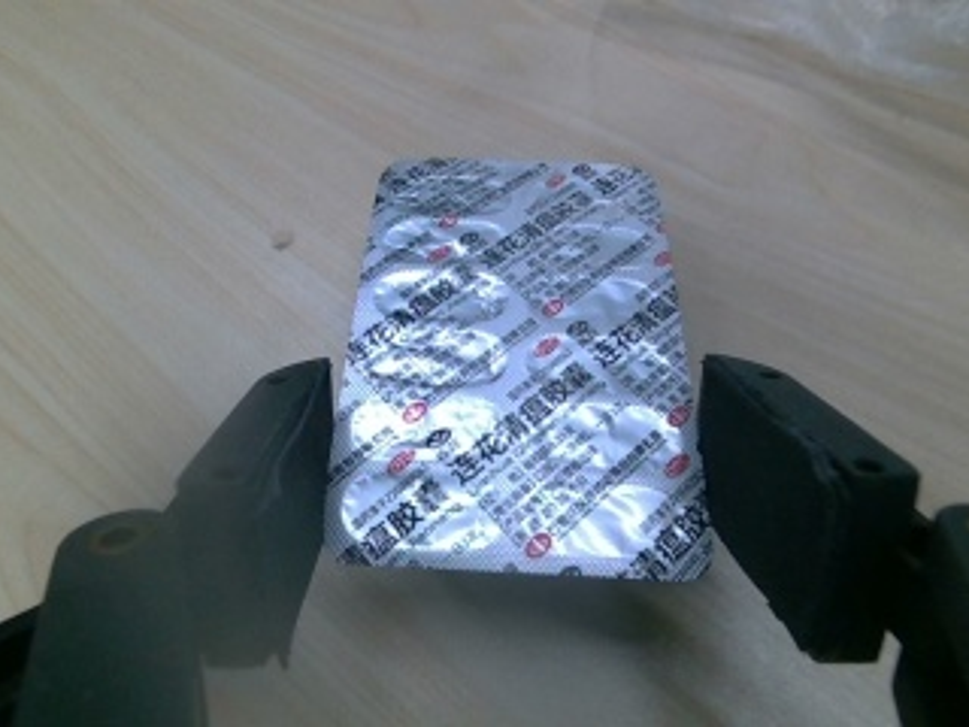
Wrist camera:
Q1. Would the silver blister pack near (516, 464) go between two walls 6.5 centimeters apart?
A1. yes

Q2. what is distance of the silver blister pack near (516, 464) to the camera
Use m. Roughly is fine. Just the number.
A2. 0.09

